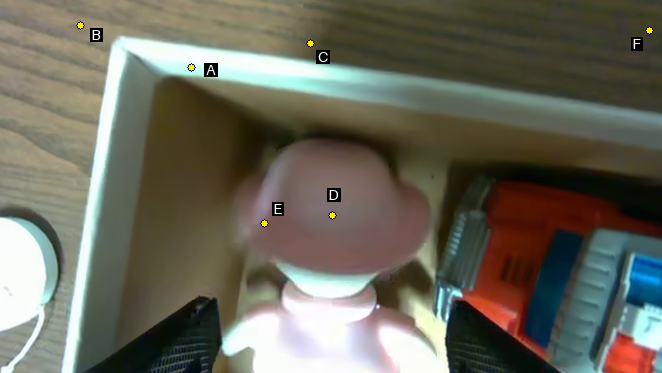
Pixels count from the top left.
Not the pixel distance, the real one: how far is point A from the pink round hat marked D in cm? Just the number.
5.9
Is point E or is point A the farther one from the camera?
point E
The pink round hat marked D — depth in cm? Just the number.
11.4
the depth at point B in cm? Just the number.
17.4
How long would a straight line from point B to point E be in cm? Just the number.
14.0
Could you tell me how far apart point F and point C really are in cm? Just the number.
13.9
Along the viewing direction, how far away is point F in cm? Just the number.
15.5
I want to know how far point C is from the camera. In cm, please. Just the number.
16.6
